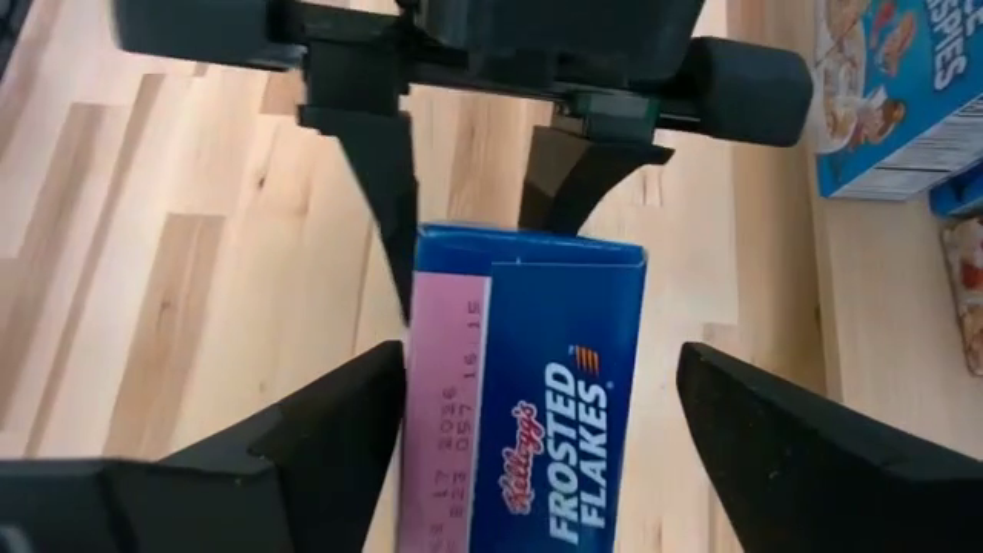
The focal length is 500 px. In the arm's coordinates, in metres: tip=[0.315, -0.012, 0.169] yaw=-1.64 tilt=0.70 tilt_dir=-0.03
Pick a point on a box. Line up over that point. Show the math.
Box: at (527, 298)
Spot straight below the gripper: (545, 361)
Offset right in the picture ≈ -0.005 m
Offset up in the picture ≈ 0.005 m
Picture right, in the arm's axes = (cos(yaw), sin(yaw)) = (cos(-1.64), sin(-1.64)) = (-0.069, -0.998)
Picture up, in the arm's axes = (-sin(yaw), cos(yaw)) = (0.998, -0.069)
Move = offset right · picture right + offset up · picture up = -0.005 · (-0.069, -0.998) + 0.005 · (0.998, -0.069) = (0.005, 0.005) m
New position = tip + move = (0.315, -0.012) + (0.005, 0.005) = (0.320, -0.007) m
Distance to move = √(0.005² + 0.005²) = 0.007 m
Lined up before moving (within 0.02 m)? 0.007 < 0.02, so yes
